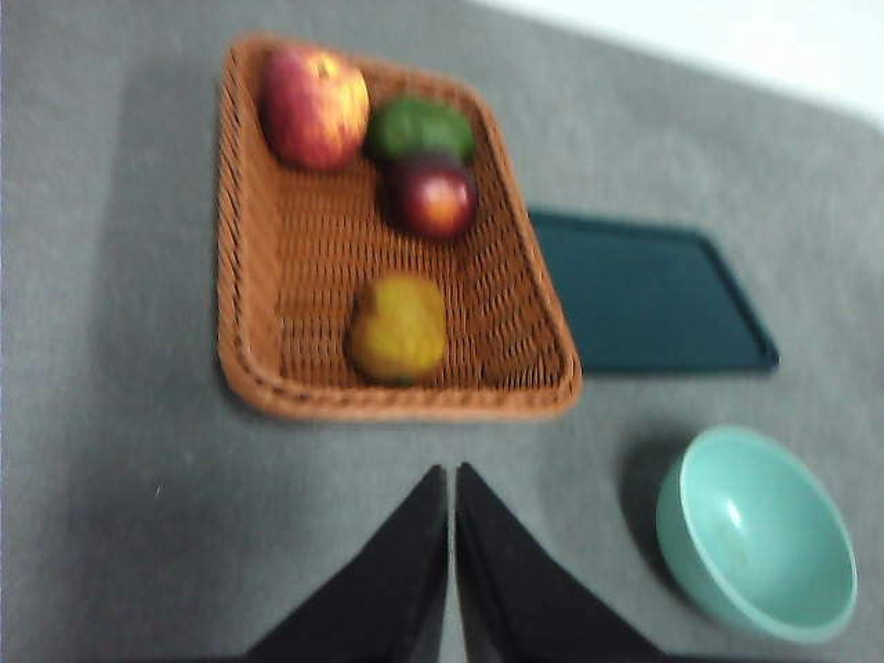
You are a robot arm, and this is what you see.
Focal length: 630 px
Is my end effector aligned on the golden oval fruit seen at 397,328 inside 3 cm?
Options: Yes | No
Answer: No
How far left or right should I steer the arm to line up with the wicker basket seen at 263,276?
Options: 10.6 cm to the right | 10.6 cm to the left
Answer: 10.6 cm to the left
If the gripper moves 13 cm in the direction it points, is it still short of the golden oval fruit seen at 397,328, or not?
Options: No | Yes
Answer: Yes
